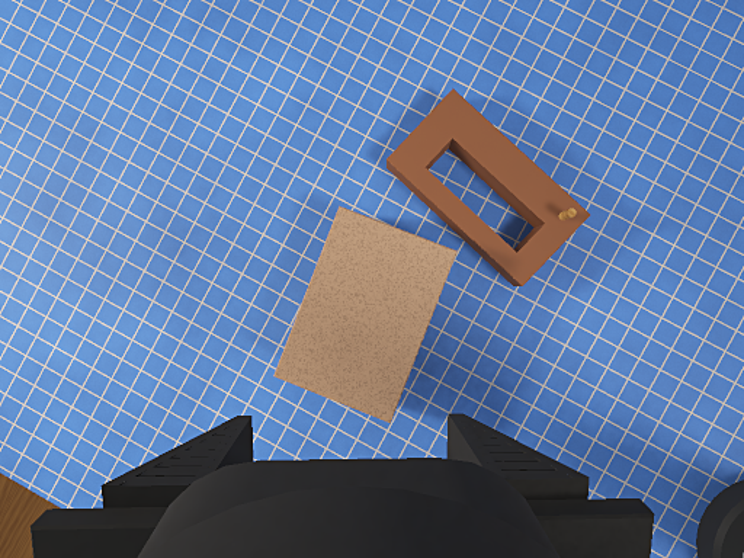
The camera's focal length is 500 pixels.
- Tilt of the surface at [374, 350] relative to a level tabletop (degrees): 0
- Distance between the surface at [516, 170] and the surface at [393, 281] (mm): 107
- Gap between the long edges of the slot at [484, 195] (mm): 25
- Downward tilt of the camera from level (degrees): 87
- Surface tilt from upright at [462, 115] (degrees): 90
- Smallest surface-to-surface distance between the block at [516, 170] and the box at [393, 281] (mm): 15
